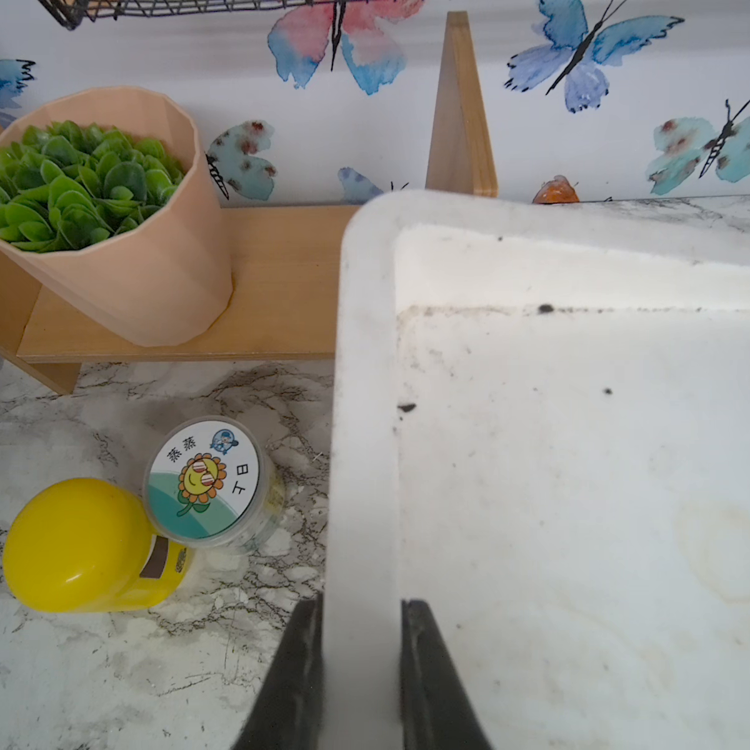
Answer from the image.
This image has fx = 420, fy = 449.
To line up with the plant pot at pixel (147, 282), the gripper must shift left.
In the left-right direction, the yellow bottle is displaced from the claw by 15 centimetres to the left.
Viewed through the wrist-mounted camera, the plant pot is displaced vertically from the gripper's boresight by 2 centimetres up.
The plant pot lies ahead of the gripper tips, along the gripper axis, by 19 centimetres.
